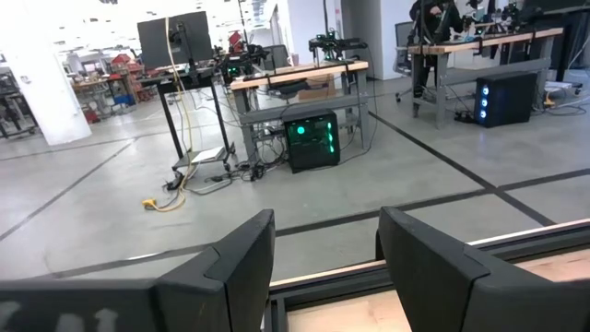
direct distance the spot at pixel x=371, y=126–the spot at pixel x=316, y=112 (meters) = 1.29
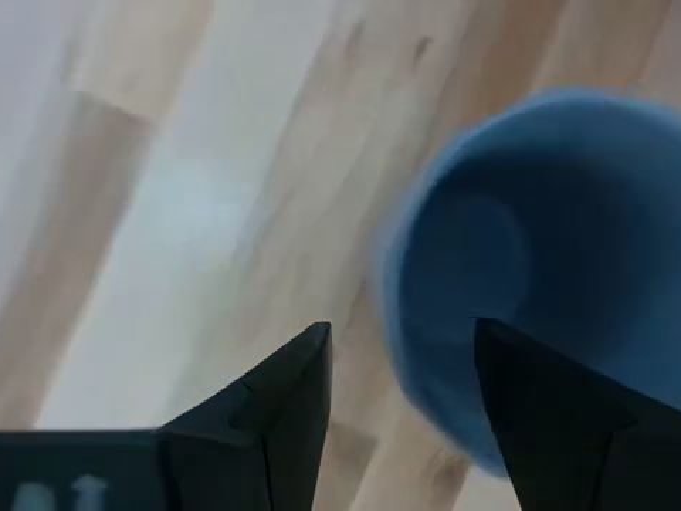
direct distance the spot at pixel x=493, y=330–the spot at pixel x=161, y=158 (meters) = 0.14
